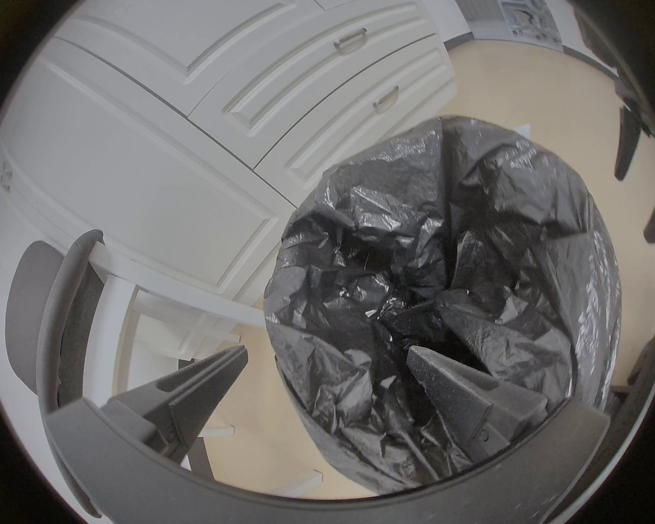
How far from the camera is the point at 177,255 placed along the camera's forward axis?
14.64 inches

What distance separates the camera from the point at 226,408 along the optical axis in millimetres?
468

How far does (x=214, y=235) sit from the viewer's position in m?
0.396

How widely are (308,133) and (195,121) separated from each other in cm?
24.8

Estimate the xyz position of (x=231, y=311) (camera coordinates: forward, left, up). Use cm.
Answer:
(23.9, 14.2, -7.3)

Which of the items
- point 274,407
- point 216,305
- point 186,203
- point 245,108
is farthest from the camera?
point 274,407

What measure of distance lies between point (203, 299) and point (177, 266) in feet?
0.966

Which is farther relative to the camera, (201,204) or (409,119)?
(409,119)

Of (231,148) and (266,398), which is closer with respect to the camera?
(231,148)

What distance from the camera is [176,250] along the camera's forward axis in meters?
0.365

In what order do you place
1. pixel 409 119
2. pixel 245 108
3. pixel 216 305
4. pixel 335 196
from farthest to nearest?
1. pixel 409 119
2. pixel 245 108
3. pixel 216 305
4. pixel 335 196

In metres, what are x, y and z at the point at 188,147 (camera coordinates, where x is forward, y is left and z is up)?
(0.260, 0.282, 0.234)

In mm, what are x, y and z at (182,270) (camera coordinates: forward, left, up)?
(401, 394, -22)

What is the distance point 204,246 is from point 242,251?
102 mm

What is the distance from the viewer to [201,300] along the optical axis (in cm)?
20.6

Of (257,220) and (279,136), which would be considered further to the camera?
(257,220)

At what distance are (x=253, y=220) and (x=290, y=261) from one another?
34.0 cm

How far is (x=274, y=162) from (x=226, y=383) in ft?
1.381

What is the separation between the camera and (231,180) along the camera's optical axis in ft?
1.130

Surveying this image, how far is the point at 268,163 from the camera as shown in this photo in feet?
1.179

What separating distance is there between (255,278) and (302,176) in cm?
33.4

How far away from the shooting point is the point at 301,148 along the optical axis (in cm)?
37.0

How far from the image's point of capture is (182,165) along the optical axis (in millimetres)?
274
